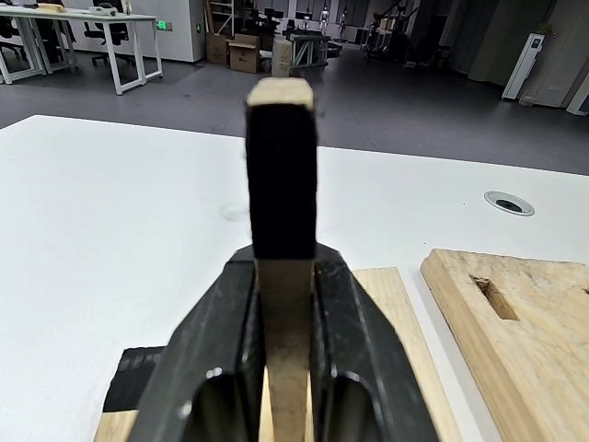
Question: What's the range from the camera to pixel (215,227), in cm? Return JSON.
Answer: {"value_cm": 27.5}

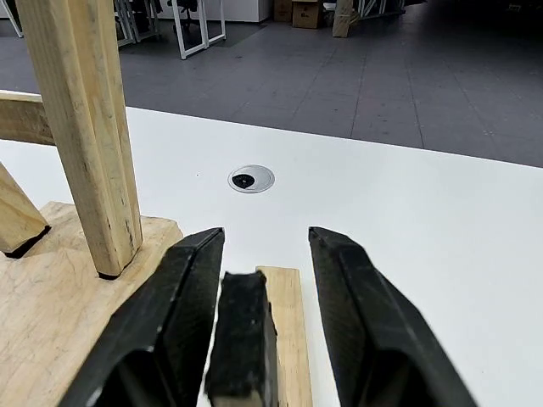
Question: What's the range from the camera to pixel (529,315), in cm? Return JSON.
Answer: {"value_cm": 22.9}

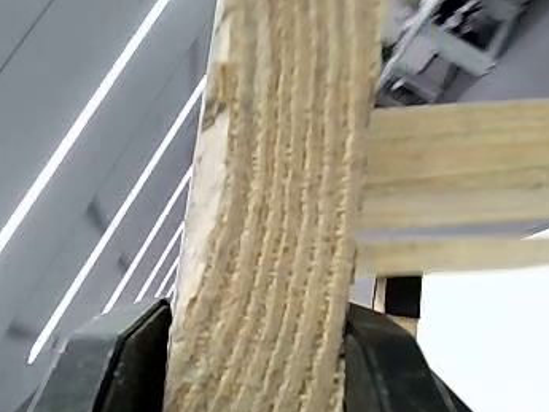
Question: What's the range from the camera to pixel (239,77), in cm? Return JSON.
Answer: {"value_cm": 8.9}

